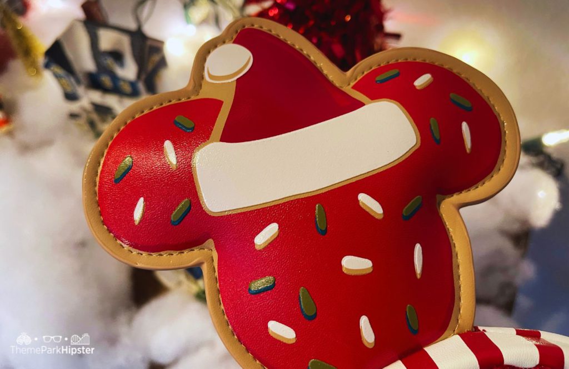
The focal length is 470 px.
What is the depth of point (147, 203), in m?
0.130
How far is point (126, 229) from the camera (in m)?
0.131
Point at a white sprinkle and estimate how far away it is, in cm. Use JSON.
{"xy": [418, 260], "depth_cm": 12.8}
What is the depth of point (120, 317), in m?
0.163
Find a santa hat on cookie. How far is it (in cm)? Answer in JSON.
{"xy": [288, 128], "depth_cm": 13.4}
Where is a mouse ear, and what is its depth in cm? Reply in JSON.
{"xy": [449, 119], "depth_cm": 13.6}
